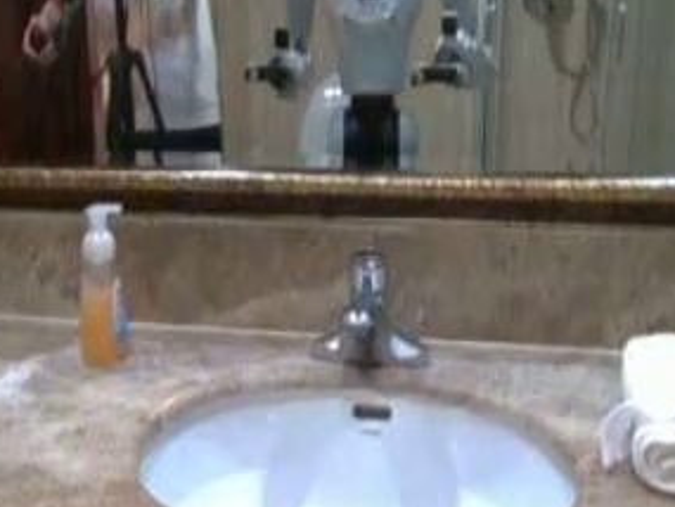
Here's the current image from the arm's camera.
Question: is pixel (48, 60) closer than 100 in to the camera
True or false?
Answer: true

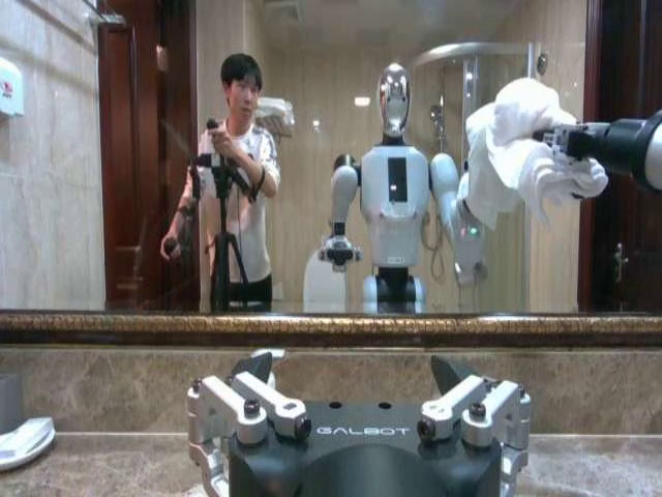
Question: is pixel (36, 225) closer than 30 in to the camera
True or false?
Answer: false

